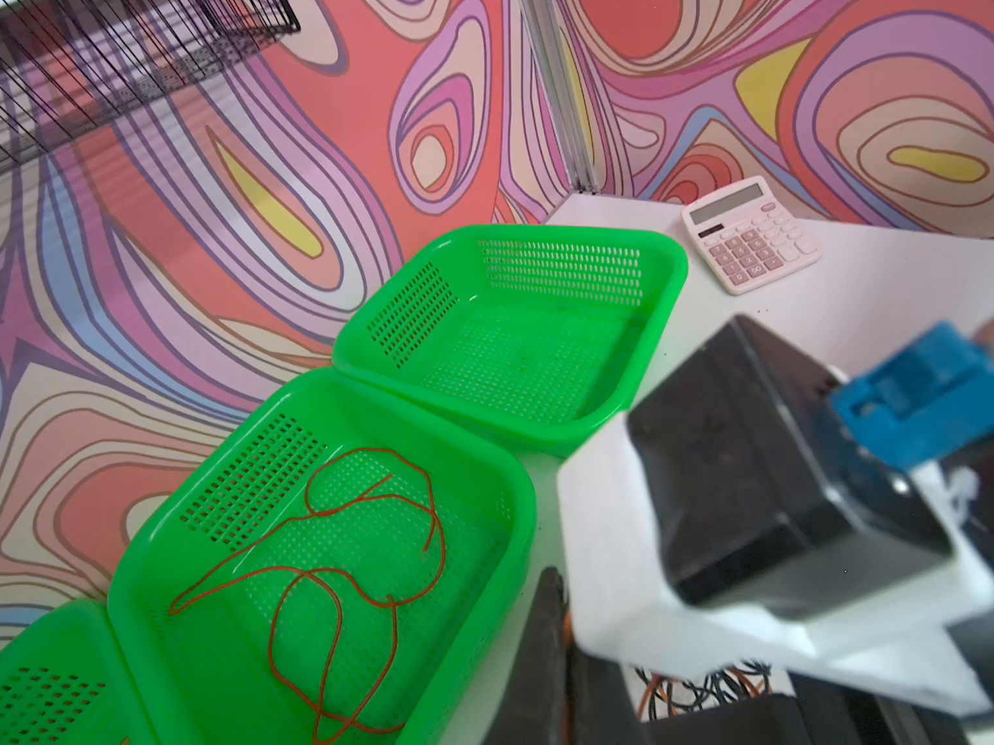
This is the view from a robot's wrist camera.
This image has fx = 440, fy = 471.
A snug case is made for the calculator and another for the perforated green plastic basket at (512, 330). Which case should the gripper reach for to store the perforated green plastic basket at (512, 330), the smaller box or the bigger box?
the bigger box

Suppose the calculator gets flicked horizontally so it leaves the picture as soon as possible. Does it go right or left?
right

Which side of the frame should the arm head for if it wants to avoid the calculator: left or right?
left

The calculator is bigger than the perforated green plastic basket at (512, 330) in real life: false or true?
false

